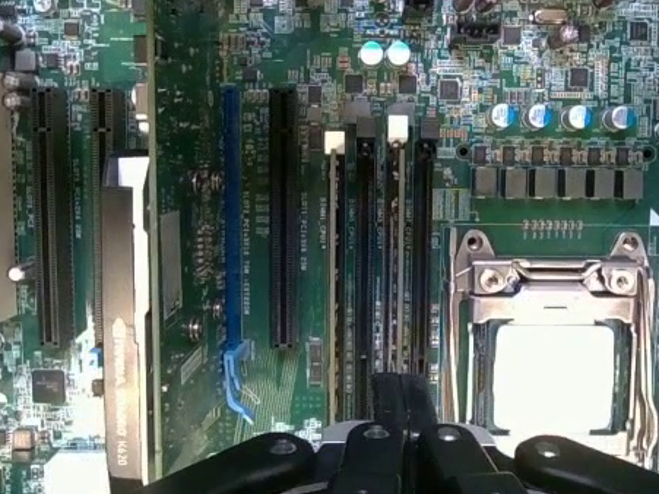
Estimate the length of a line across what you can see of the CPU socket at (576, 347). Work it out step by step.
Physical size ≈ 7.5 cm
Edge pixels: (444, 345), (653, 349)
Size in pixels = √((653 - 444)² + (349 - 345)²) = 209 px
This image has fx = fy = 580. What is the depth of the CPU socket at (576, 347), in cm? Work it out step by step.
Distance from the camera = focal length · physical size / size in pixels = 580 · 7.5 / 209 = 20.8 cm
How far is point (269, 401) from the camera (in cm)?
21.0
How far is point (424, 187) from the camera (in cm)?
20.2
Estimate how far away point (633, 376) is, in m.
0.205
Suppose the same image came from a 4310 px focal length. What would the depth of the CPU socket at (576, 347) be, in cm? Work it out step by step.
Distance from the camera = focal length · physical size / size in pixels = 4310 · 7.5 / 209 = 154.7 cm
